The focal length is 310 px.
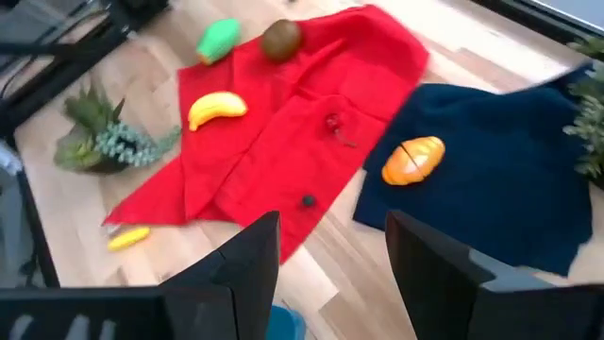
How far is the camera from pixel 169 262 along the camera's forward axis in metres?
0.409

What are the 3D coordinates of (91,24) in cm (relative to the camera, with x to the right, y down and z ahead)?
(-46.9, -31.5, 65.1)

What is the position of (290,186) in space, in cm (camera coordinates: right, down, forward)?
(-2.4, 2.1, 40.1)

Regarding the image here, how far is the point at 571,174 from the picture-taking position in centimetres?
31.6

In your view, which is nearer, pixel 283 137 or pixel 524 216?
pixel 524 216

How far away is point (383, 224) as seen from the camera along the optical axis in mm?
353

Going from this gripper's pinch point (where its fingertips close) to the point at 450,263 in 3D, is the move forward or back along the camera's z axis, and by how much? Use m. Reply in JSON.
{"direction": "back", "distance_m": 0.044}

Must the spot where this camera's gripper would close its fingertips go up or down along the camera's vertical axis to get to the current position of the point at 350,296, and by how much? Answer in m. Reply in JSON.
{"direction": "down", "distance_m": 0.121}

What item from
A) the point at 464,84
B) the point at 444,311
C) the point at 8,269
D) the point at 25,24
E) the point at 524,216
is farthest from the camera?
the point at 25,24

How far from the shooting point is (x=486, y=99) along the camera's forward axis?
0.363 m

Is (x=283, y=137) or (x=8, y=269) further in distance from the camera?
(x=8, y=269)

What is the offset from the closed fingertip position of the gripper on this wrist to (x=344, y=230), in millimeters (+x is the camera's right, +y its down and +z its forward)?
(33, 54, 256)

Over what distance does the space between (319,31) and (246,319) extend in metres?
0.465

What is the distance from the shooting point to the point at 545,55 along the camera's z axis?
1.242ft

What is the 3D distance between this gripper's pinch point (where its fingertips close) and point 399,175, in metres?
0.250

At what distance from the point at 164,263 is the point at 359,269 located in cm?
26.0

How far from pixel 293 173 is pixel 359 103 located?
0.131 meters

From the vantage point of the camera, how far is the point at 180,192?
1.441 ft

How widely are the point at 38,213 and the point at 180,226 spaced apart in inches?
11.26

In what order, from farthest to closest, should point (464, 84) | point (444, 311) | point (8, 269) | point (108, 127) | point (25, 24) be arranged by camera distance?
point (25, 24), point (8, 269), point (108, 127), point (464, 84), point (444, 311)

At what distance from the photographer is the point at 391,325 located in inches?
12.50

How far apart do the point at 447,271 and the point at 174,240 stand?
42.1cm

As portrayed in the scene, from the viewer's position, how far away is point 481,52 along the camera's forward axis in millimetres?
403

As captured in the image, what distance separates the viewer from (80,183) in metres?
0.505

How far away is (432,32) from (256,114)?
11.03 inches

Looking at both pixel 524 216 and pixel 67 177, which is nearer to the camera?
pixel 524 216

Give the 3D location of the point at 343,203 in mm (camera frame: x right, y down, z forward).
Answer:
(43, 41, 378)
